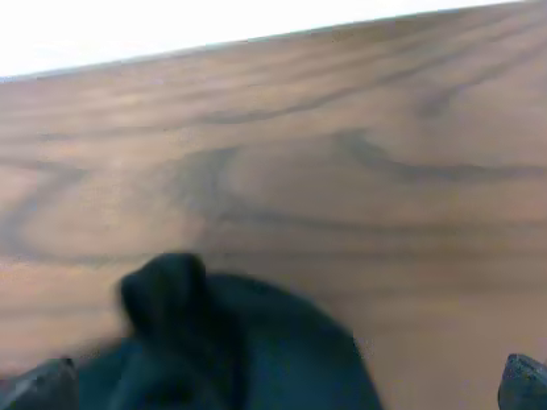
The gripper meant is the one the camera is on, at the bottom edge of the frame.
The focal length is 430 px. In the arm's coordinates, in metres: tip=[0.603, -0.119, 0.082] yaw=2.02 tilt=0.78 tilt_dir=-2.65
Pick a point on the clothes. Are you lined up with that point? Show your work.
Clothes: at (224, 382)
Spot straight below the gripper: (294, 391)
Gap right in the picture: about -0.029 m
Gap up in the picture: about 0.003 m
Picture right, in the arm's axes = (cos(yaw), sin(yaw)) = (cos(2.02), sin(2.02)) = (-0.434, 0.901)
Picture up, in the arm's axes = (-sin(yaw), cos(yaw)) = (-0.901, -0.434)
Move = gap right * picture right + gap up * picture up = -0.029 * (-0.434, 0.901) + 0.003 * (-0.901, -0.434) = (0.010, -0.027) m
New position = tip + move = (0.603, -0.119) + (0.010, -0.027) = (0.613, -0.146) m
Distance to move = sqrt(0.010^2 + (-0.027)^2) = 0.029 m
Lined up (within 0.02 m)? 0.029 >= 0.02, so no
